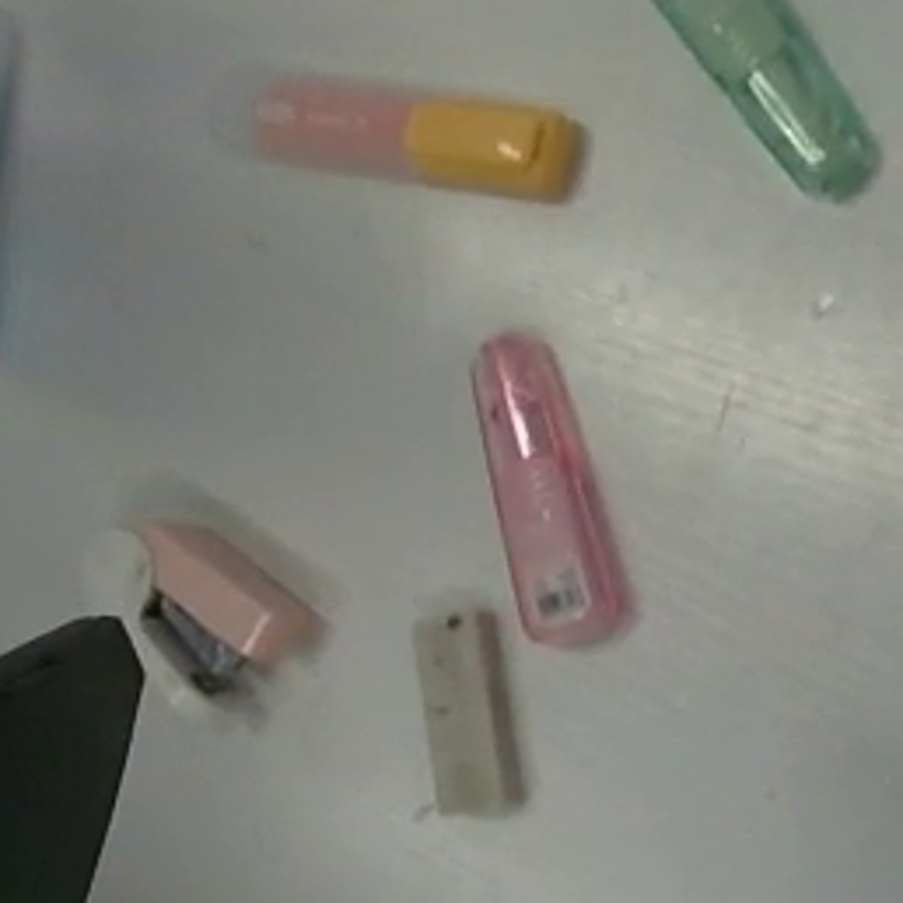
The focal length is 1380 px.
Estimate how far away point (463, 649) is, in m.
0.37
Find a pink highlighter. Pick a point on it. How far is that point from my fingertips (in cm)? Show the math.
Where the fingertips would meet: at (515, 660), depth ~ 14.9 cm
Pink highlighter: at (565, 572), depth ~ 35.8 cm
Ahead = object depth - fingertip depth = 35.8 - 14.9 = 20.9 cm
Right of the fingertips ~ 0.5 cm
Down from the fingertips ~ 0.4 cm
Straight-line distance = sqrt(ahead**2 + right**2 + down**2) = sqrt(20.9**2 + 0.5**2 + 0.4**2) = 20.9 cm
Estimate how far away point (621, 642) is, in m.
0.36
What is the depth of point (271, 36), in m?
0.42
